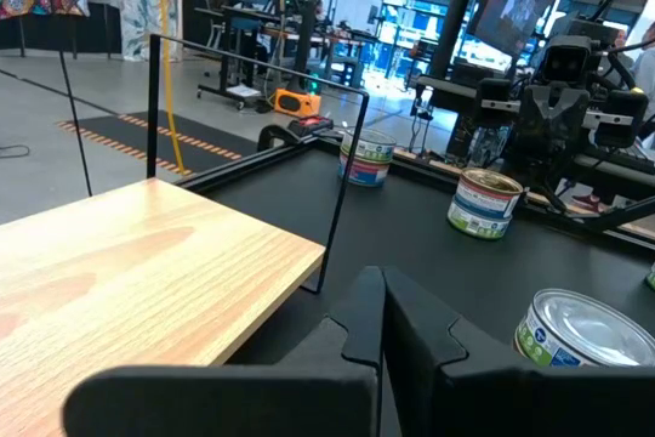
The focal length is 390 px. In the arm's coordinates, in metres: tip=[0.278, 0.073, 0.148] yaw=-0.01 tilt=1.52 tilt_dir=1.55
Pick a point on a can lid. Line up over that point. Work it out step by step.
Can lid: pixel (593, 328)
Going straight down, the gripper lands: below the image
Gap right in the image ~ 0.182 m
Gap up in the image ~ 0.125 m
Image right, in the arm's axes = (cos(yaw), sin(yaw)) = (cos(-0.01), sin(-0.01)) = (1.000, -0.010)
Image up, in the arm's axes = (-sin(yaw), cos(yaw)) = (0.010, 1.000)
Move = gap right * image right + gap up * image up = 0.182 * (1.000, -0.010) + 0.125 * (0.010, 1.000) = (0.183, 0.123) m
Target = tip + move = (0.278, 0.073) + (0.183, 0.123) = (0.461, 0.196) m
Length of the move = sqrt(0.183**2 + 0.123**2) = 0.220 m
Lined up before moving (within 0.02 m)? 0.220 >= 0.02, so no
